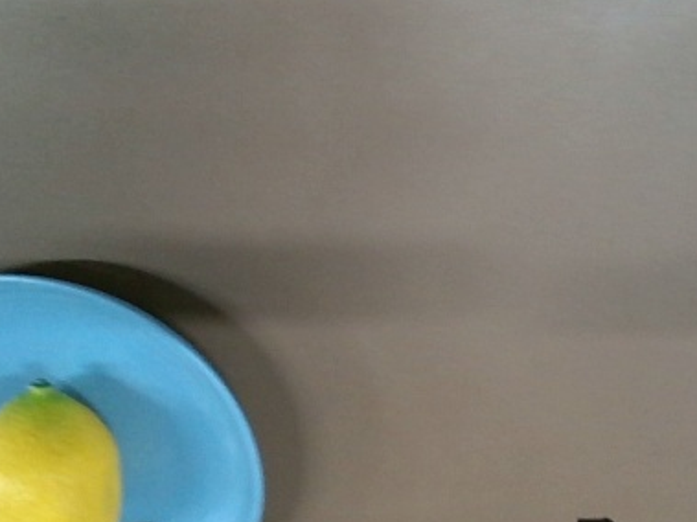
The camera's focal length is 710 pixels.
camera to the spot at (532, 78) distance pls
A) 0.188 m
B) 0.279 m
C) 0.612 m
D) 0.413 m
B
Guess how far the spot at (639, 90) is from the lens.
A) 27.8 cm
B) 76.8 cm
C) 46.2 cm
A
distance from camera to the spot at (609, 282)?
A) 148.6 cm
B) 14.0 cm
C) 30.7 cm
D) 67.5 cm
C
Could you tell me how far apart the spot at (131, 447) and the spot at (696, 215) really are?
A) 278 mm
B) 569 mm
A
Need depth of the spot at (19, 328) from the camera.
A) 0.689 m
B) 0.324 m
B
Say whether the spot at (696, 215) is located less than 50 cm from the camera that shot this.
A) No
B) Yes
B
